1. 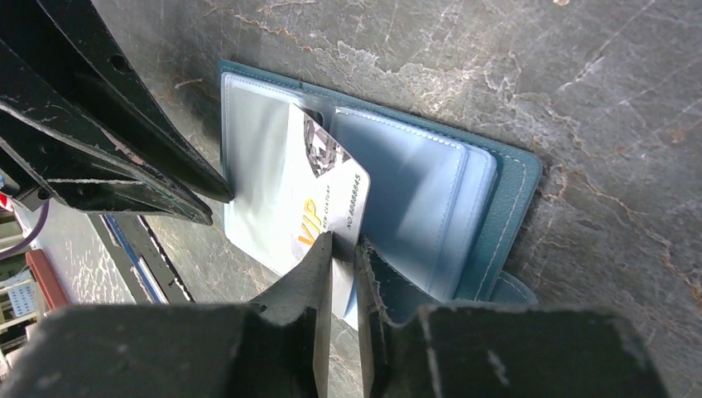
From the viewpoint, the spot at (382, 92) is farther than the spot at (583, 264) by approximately 0.03 m.
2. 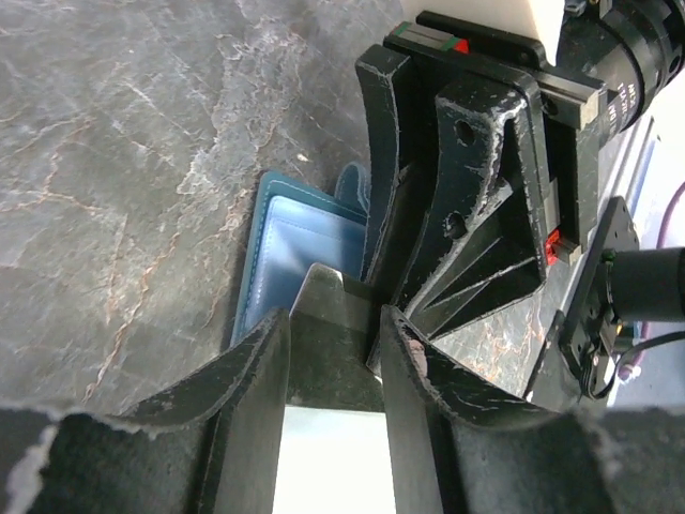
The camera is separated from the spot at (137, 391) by 0.15 m.
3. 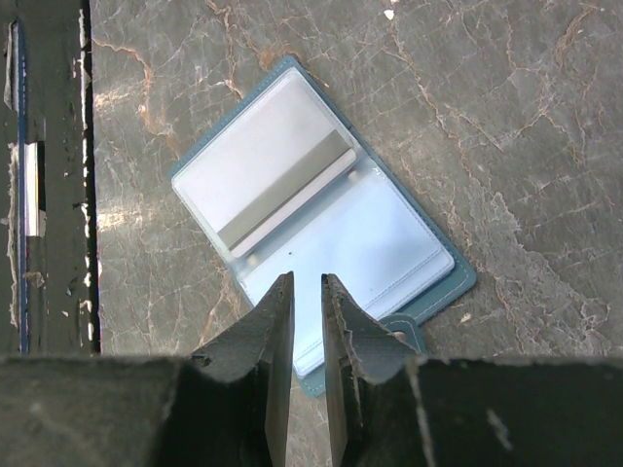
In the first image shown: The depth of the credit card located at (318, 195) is 0.15 m.
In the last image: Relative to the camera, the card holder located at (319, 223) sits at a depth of 0.22 m.
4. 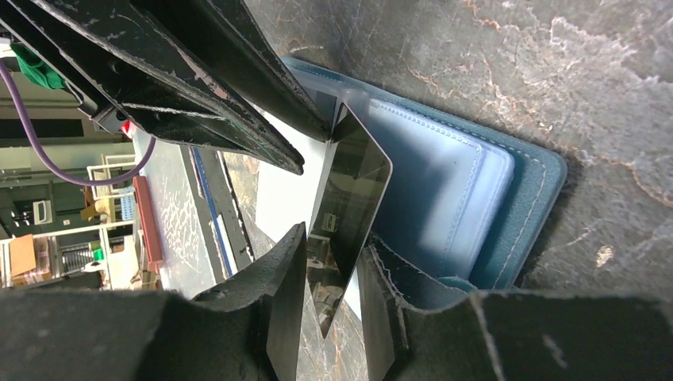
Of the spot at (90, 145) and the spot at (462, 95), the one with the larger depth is the spot at (90, 145).
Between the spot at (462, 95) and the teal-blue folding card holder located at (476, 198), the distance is 0.03 m.
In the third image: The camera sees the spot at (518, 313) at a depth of 0.19 m.
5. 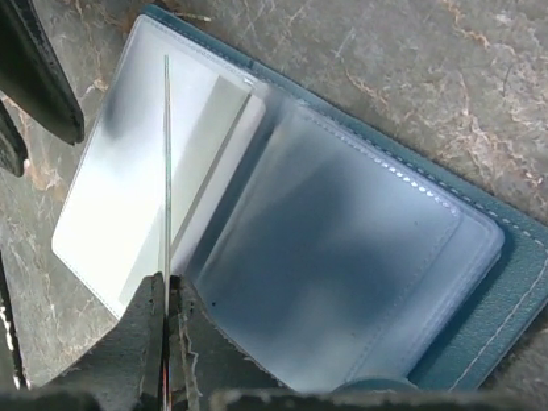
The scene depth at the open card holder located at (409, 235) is 0.13 m.
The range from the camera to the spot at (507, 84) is 0.14 m.
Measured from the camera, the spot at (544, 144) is 0.13 m away.
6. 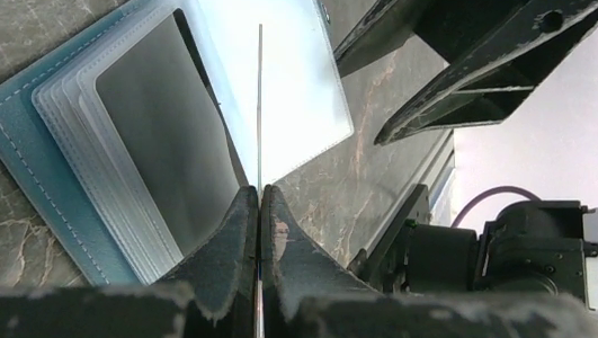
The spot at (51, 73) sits 0.13 m from the camera.
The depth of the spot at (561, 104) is 0.64 m.
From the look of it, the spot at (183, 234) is 0.16 m from the camera.
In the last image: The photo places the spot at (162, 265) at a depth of 0.16 m.
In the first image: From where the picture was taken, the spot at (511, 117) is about 0.11 m away.
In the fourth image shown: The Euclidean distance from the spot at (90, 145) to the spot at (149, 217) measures 5.05 m.
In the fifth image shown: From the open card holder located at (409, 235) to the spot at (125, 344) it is 0.07 m.
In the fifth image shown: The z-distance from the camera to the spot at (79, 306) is 0.23 m.
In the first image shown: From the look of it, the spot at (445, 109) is 0.12 m from the camera.
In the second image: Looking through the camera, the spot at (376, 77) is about 0.15 m away.
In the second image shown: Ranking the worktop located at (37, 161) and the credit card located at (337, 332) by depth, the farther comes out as the credit card.
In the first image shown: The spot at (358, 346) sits 0.18 m from the camera.
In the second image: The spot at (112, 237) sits 0.15 m from the camera.
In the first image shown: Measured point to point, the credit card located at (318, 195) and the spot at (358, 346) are 0.09 m apart.
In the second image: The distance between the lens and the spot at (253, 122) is 0.19 m.
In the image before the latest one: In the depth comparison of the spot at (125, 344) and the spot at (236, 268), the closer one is the spot at (125, 344).
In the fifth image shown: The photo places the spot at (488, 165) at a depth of 0.14 m.
